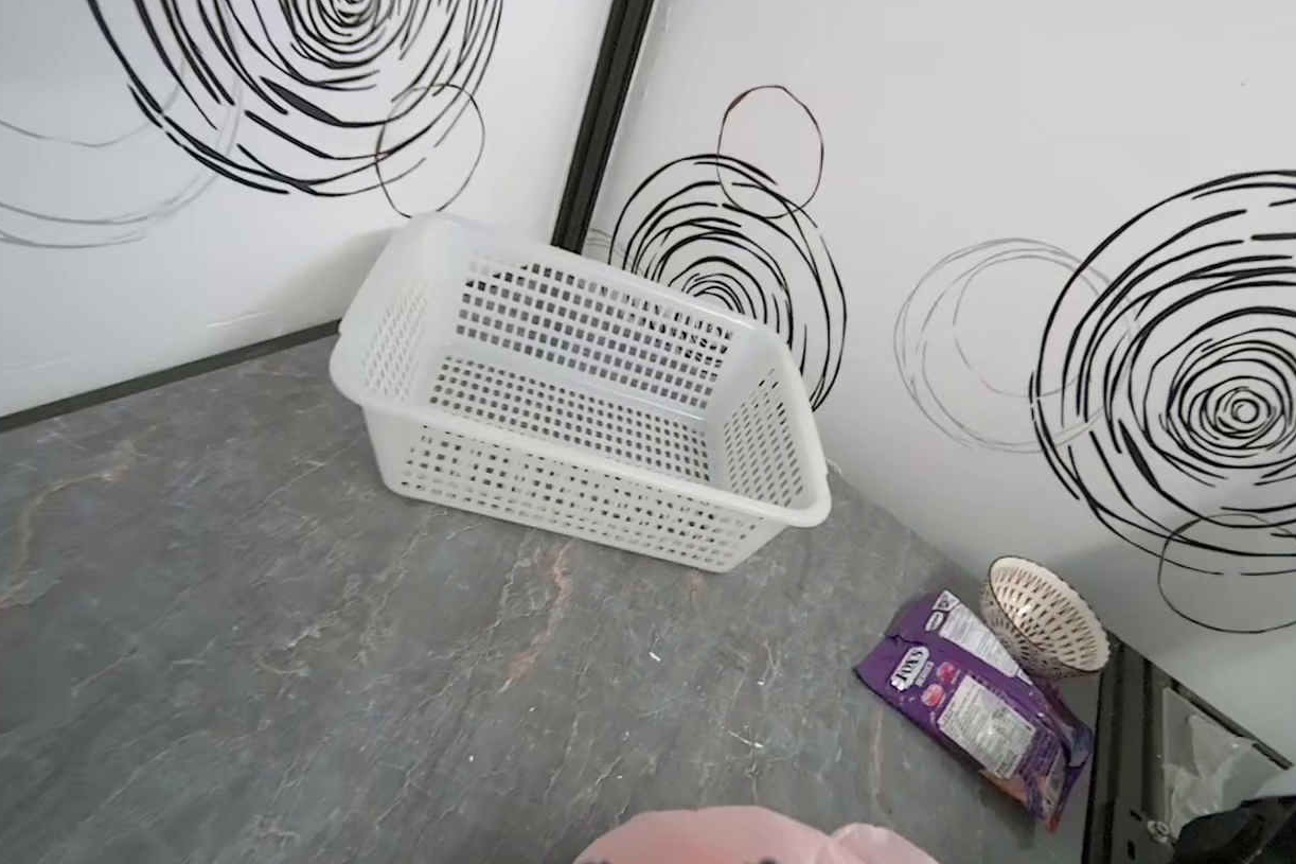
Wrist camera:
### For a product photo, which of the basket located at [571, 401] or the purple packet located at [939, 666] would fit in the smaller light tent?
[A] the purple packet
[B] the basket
A

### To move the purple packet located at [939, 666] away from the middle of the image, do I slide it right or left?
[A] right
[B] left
A

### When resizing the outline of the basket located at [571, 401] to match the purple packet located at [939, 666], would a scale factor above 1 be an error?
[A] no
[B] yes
B

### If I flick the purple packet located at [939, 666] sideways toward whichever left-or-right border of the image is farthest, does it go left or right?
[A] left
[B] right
A

